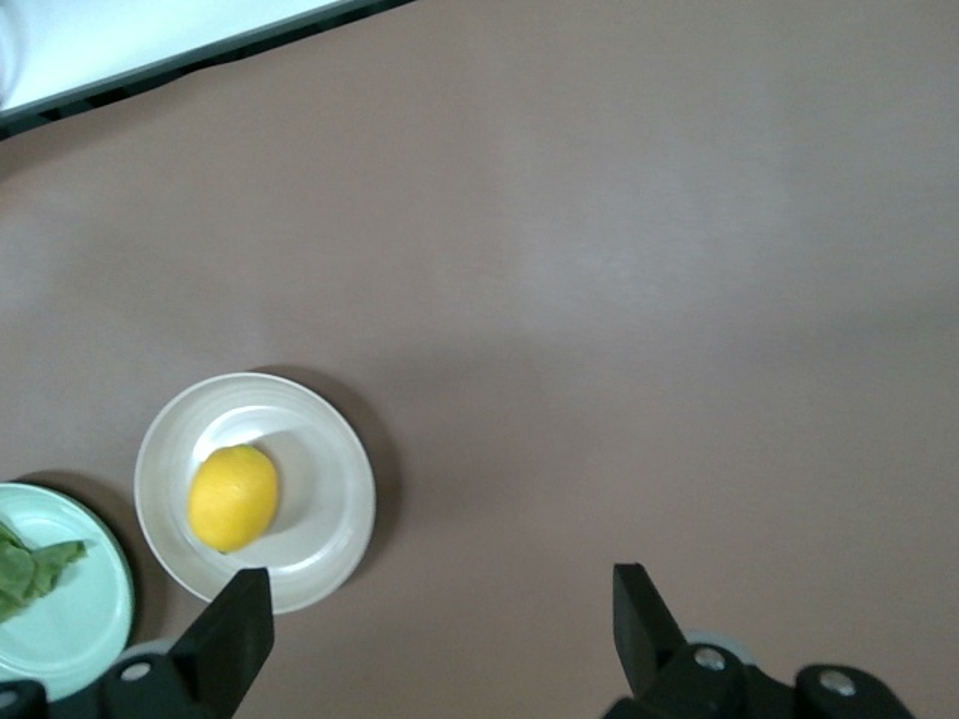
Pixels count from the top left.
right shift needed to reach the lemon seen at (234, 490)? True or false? false
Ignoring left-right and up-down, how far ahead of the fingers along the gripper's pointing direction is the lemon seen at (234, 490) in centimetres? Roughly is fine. 27cm
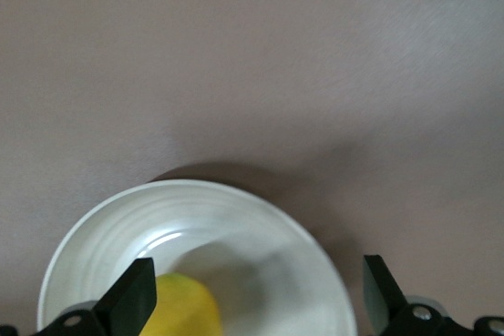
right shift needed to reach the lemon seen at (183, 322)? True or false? false
